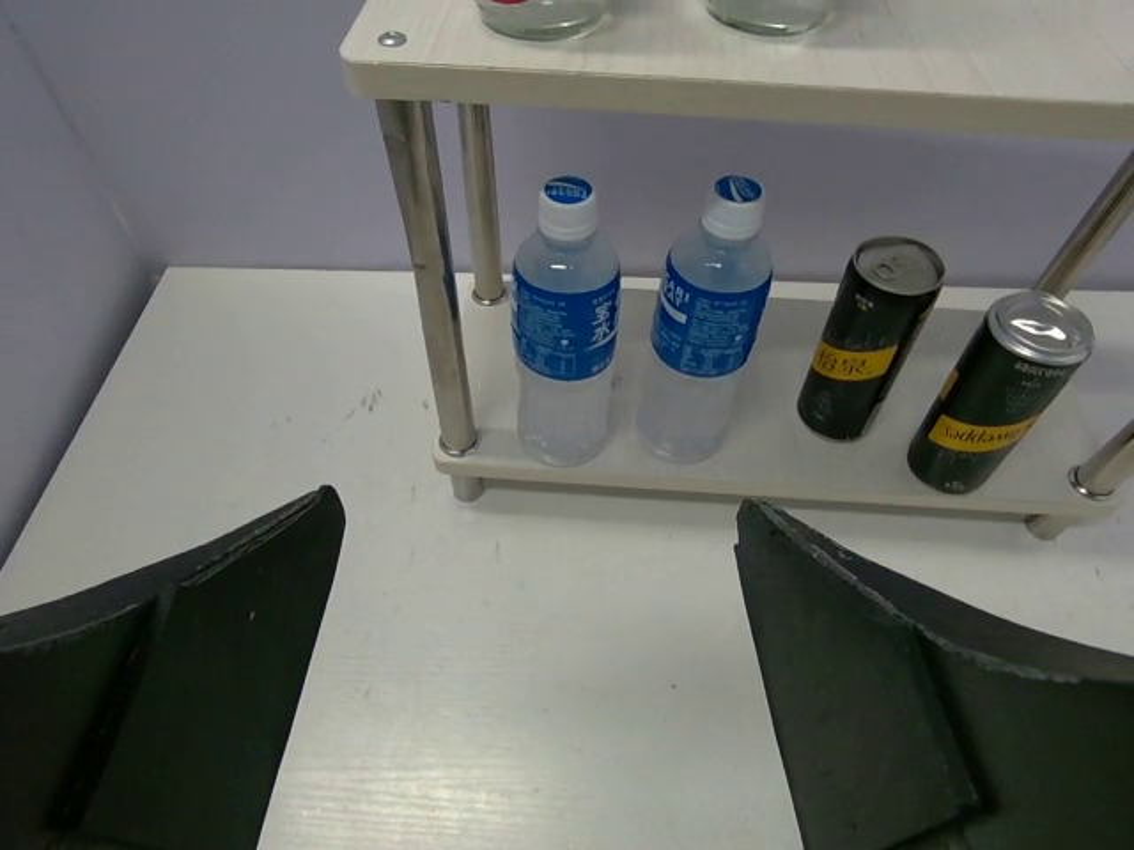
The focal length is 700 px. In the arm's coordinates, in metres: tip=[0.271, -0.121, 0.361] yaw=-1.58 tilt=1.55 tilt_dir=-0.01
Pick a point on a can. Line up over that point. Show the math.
Can: at (895, 275)
Spot straight below the gripper: (525, 812)
Offset right in the image ≈ 0.206 m
Offset up in the image ≈ 0.253 m
Image right, in the arm's axes = (cos(yaw), sin(yaw)) = (cos(-1.58), sin(-1.58)) = (-0.009, -1.000)
Image up, in the arm's axes = (-sin(yaw), cos(yaw)) = (1.000, -0.009)
Move = offset right × image right + offset up × image up = 0.206 × (-0.009, -1.000) + 0.253 × (1.000, -0.009) = (0.251, -0.208) m
Goal = tip + move = (0.271, -0.121) + (0.251, -0.208) = (0.522, -0.329) m
Length of the move = √(0.251² + (-0.208)²) = 0.326 m
Already lined up (within 0.02 m)? 0.326 ≥ 0.02, so no
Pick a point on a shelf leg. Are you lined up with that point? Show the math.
Shelf leg: at (408, 119)
Spot straight below the gripper: (525, 812)
Offset right in the image ≈ -0.066 m
Offset up in the image ≈ 0.221 m
Image right, in the arm's axes = (cos(yaw), sin(yaw)) = (cos(-1.58), sin(-1.58)) = (-0.009, -1.000)
Image up, in the arm's axes = (-sin(yaw), cos(yaw)) = (1.000, -0.009)
Move = offset right × image right + offset up × image up = -0.066 × (-0.009, -1.000) + 0.221 × (1.000, -0.009) = (0.222, 0.064) m
Goal = tip + move = (0.271, -0.121) + (0.222, 0.064) = (0.493, -0.057) m
Length of the move = √(0.222² + 0.064²) = 0.231 m
Lined up (within 0.02 m)? 0.231 ≥ 0.02, so no
